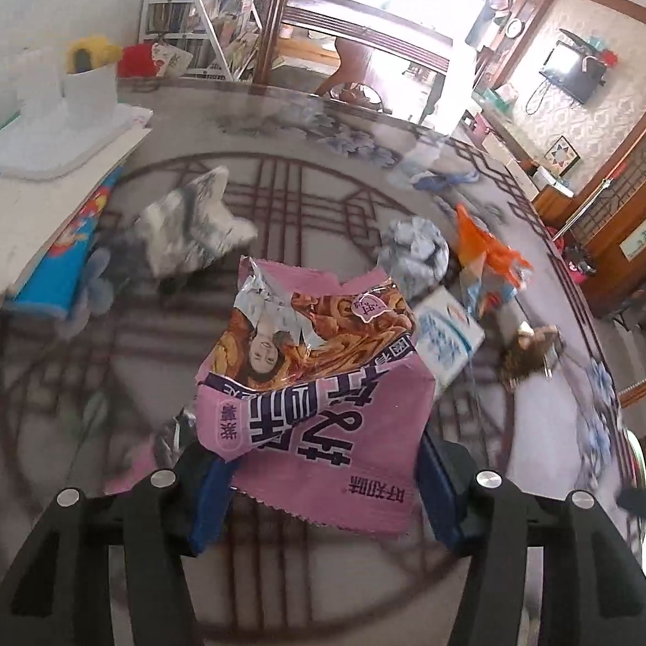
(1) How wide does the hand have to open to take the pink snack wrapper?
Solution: Something like 7.3 centimeters.
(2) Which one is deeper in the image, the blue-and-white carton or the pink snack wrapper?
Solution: The blue-and-white carton is farther.
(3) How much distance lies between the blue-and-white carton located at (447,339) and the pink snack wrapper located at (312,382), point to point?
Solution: It's about 15.7 centimeters.
